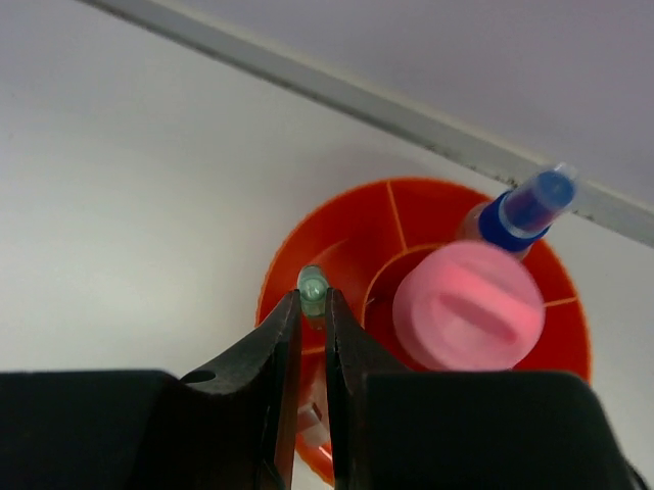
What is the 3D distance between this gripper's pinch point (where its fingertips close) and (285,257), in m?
0.044

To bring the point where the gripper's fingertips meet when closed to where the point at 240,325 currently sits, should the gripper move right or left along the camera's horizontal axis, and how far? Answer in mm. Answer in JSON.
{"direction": "left", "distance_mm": 53}

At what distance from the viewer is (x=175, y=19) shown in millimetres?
349

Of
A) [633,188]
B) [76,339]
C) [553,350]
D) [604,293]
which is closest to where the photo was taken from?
[553,350]

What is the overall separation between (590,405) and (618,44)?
26.4 cm

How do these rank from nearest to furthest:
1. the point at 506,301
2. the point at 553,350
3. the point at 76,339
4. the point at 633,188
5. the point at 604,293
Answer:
the point at 506,301, the point at 553,350, the point at 76,339, the point at 604,293, the point at 633,188

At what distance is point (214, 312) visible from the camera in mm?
266

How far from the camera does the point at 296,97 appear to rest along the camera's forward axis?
0.321 m

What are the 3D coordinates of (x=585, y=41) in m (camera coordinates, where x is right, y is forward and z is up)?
(0.144, 0.225, 0.117)

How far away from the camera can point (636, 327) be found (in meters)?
0.274

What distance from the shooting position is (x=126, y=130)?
0.306 m

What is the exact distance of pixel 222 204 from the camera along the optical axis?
0.290 meters

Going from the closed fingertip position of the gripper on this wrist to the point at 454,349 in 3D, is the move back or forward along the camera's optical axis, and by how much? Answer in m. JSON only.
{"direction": "back", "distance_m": 0.030}

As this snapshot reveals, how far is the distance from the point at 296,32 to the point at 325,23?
0.031 meters

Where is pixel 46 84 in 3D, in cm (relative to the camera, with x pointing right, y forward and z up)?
(-22.3, 31.5, 12.9)

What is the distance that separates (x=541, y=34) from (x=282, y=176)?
18.6 cm

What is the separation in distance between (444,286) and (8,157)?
0.331 metres

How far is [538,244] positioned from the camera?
0.187 m

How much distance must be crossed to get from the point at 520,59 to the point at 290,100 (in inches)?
6.53

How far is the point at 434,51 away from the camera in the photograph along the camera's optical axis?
0.279 m

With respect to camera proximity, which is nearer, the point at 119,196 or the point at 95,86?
the point at 119,196

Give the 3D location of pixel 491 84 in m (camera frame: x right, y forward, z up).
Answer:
(0.114, 0.281, 0.115)

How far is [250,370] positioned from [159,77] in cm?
31.7

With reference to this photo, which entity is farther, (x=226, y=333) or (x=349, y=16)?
(x=349, y=16)

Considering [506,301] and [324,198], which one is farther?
[324,198]

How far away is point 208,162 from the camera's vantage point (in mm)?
300

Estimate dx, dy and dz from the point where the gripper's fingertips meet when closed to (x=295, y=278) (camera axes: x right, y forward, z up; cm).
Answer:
(-1.1, 4.7, 0.4)
